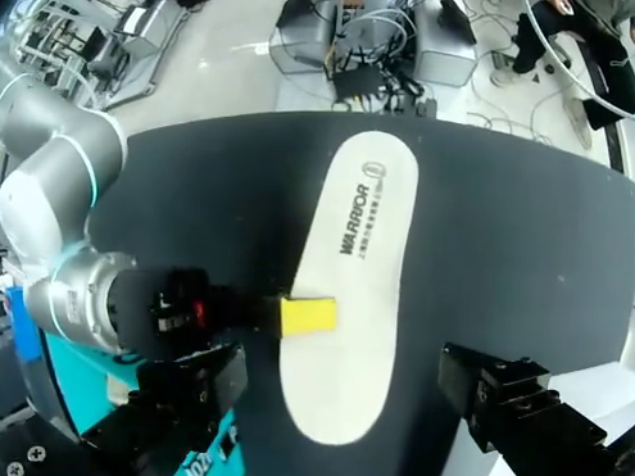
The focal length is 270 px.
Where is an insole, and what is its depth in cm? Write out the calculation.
Location: (335, 372)
Endpoints: (296, 280), (397, 293)
Size in the image = sqrt((397 - 296)^2 + (293 - 280)^2) = 102 px
Real size: about 7.2 cm
Distance = focal length * real size / size in the image = 270 * 7.2 / 102 = 19.1 cm
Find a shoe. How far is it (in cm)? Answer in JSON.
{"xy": [503, 77], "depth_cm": 95.4}
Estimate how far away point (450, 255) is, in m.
0.34
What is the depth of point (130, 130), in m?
1.18
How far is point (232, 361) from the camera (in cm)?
8.9
